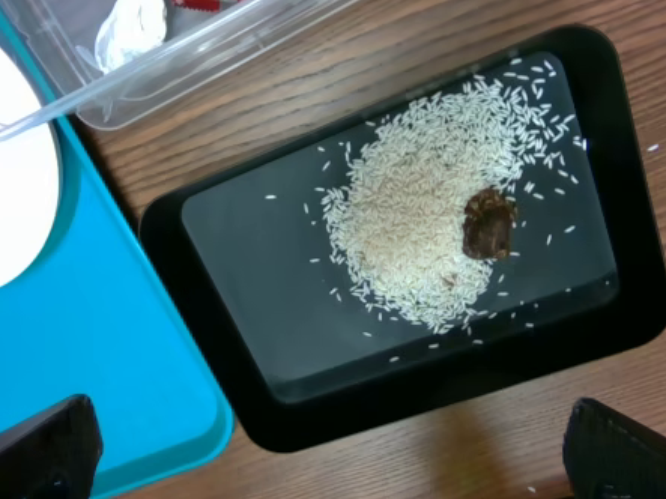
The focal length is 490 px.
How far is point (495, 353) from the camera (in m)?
0.328
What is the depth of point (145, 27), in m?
0.260
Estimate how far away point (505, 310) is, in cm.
32.3
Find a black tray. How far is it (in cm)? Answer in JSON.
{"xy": [319, 381], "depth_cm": 35.1}
